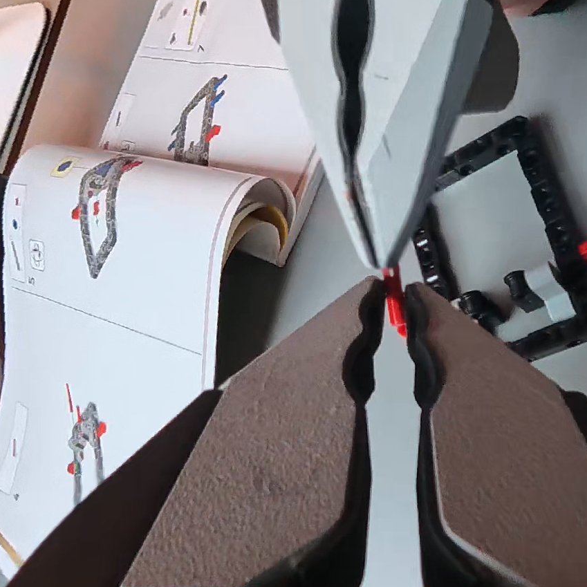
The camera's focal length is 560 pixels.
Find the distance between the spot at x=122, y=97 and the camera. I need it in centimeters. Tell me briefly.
The distance between the lens and the spot at x=122, y=97 is 39.7 centimeters.
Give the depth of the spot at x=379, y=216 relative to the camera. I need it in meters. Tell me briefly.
The distance from the camera to the spot at x=379, y=216 is 0.137 meters.
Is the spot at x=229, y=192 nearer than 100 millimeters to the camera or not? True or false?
False
